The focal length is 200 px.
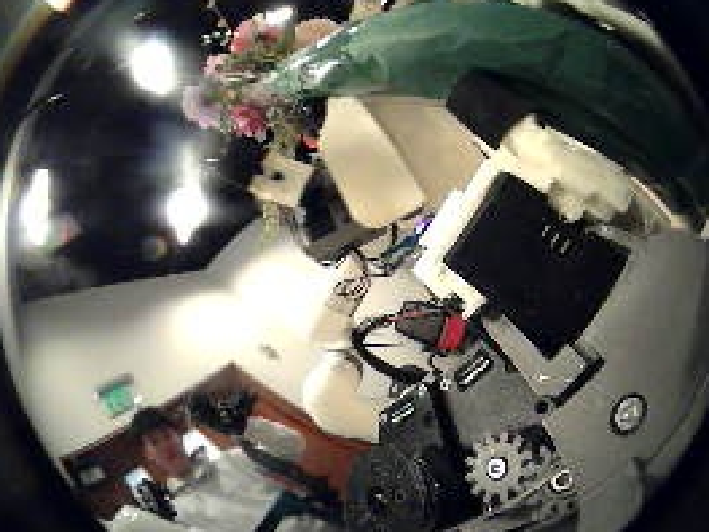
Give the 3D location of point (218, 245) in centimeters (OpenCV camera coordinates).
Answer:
(-191.5, -27.0, 254.7)

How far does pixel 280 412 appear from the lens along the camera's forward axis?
121.7 cm

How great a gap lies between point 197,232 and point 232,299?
1.201 meters

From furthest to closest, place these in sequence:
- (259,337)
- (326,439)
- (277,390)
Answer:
(259,337) → (277,390) → (326,439)

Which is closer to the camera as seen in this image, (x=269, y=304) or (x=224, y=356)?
(x=224, y=356)

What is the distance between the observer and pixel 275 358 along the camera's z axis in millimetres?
1674

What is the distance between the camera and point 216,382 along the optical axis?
1.208 metres

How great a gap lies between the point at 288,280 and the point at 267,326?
0.620m

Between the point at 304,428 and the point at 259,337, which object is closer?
the point at 304,428

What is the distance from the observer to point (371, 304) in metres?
2.334

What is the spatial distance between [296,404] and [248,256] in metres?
1.931

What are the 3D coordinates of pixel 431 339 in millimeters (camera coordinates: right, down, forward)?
(814, 800, 2026)

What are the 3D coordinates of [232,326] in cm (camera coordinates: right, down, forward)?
(-121.8, 60.5, 180.9)

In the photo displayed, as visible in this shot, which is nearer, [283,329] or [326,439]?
[326,439]

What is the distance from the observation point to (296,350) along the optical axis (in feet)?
5.861

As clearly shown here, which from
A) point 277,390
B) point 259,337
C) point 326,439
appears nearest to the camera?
point 326,439

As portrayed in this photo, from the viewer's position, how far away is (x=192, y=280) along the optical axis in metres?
2.126

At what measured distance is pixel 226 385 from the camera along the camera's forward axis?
1.228 metres

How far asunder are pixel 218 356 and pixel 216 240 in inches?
67.68

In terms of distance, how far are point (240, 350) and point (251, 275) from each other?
1.003m

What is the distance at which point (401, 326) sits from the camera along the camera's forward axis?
2.124 m

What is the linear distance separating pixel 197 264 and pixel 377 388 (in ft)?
8.728

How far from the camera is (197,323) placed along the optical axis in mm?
1696
